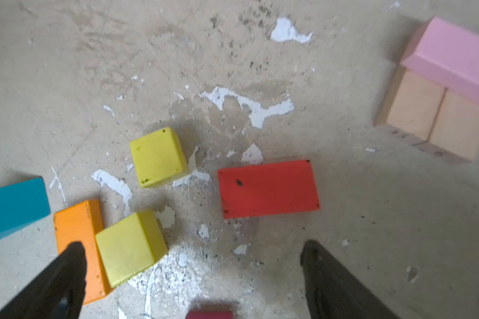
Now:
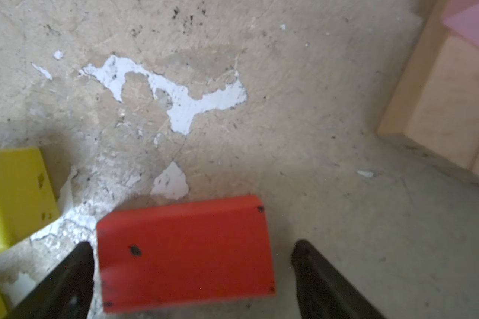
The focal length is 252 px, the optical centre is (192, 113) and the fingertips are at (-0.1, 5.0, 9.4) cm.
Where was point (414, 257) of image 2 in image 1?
[407, 200]
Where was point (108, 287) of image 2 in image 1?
[225, 202]
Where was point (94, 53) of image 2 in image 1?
[207, 85]
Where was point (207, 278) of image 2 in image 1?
[280, 199]
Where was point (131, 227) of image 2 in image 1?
[236, 171]
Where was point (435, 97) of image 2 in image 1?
[402, 102]
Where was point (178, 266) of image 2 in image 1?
[263, 192]
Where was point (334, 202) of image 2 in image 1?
[352, 167]
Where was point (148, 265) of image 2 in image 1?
[247, 191]
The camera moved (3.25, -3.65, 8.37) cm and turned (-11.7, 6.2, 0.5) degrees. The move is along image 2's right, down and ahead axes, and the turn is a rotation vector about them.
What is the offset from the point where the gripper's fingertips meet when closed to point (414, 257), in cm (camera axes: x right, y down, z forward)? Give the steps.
Match in image 1: (407, 200)
Lens distortion: small
With the camera's turn undone = (407, 200) rotated by (11.7, -6.2, -0.5) degrees = (356, 140)
Parallax in y = 140 - 257 = -117 px
Pixels from centre = 140 - 113 = 27 px
Depth = (focal length × move down - pixels from centre × move ahead) / parallax = (252 × (-3.65) - 27 × 8.37) / (-117) = (-919.8 - 225.99) / (-117) = -1145.79 / (-117) = 9.8 cm
Right of the camera ≈ 8.7 cm
Down from the camera ≈ 5.3 cm
Offset = (right, down, depth) - fingertips = (8.7, 5.3, 9.8) - (-0.1, 5.0, 9.4) = (8.8, 0.3, 0.4) cm
Between the fingers? no
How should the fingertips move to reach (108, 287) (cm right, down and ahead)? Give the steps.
Match in image 1: (225, 202)
Lens distortion: small
With the camera's turn undone = (225, 202) rotated by (11.7, -6.2, -0.5) degrees = (197, 147)
Parallax in y = 147 - 287 = -140 px
Pixels from centre = 147 - 113 = 34 px
Depth = (focal length × move down - pixels from centre × move ahead) / parallax = (252 × (-3.65) - 34 × 8.37) / (-140) = (-919.8 - 284.58) / (-140) = -1204.38 / (-140) = 8.6 cm
Right of the camera ≈ -2.9 cm
Down from the camera ≈ 5.6 cm
Offset = (right, down, depth) - fingertips = (-2.9, 5.6, 8.6) - (-0.1, 5.0, 9.4) = (-2.8, 0.6, -0.8) cm
Between the fingers? maybe
